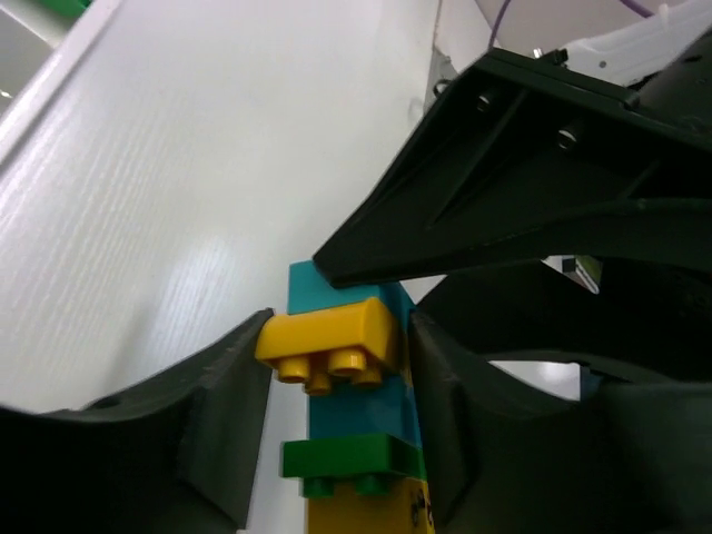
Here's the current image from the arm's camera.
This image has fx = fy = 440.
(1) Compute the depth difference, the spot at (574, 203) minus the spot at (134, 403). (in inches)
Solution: 1.5 inches behind.
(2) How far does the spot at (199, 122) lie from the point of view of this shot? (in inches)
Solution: Maybe 11.9 inches.
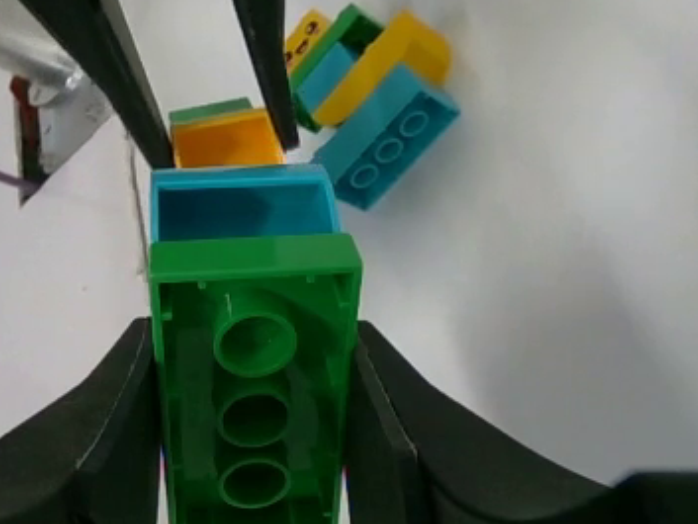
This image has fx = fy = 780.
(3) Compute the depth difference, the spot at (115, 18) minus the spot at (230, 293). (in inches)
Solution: 3.8 inches behind.
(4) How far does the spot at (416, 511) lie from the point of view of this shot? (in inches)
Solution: Maybe 3.1 inches.
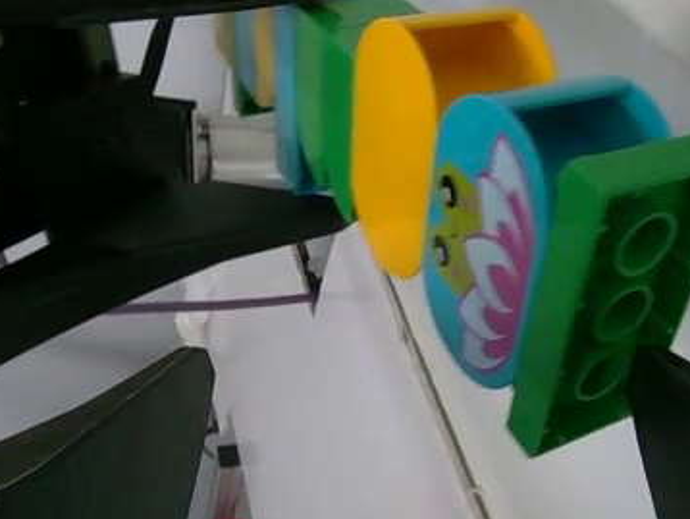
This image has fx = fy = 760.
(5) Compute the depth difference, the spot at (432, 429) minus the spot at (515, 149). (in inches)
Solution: 11.2 inches behind.
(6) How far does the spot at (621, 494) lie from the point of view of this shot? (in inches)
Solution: Maybe 10.4 inches.
